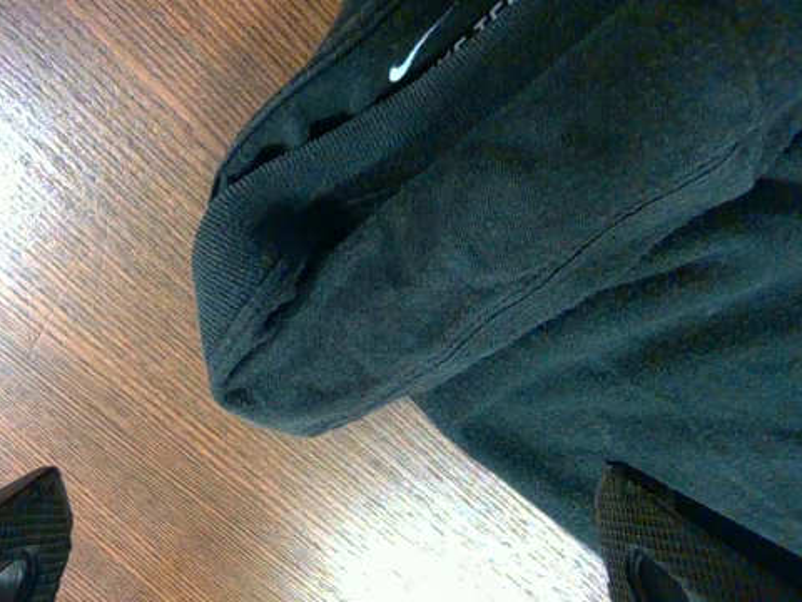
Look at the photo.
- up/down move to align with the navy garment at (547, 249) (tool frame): Up: 2.8cm.
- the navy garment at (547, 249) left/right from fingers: Right: 4.9cm.
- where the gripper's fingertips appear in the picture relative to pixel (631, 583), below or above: Above.
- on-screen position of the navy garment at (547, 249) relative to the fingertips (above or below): Above.
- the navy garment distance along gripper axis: 4.7cm.
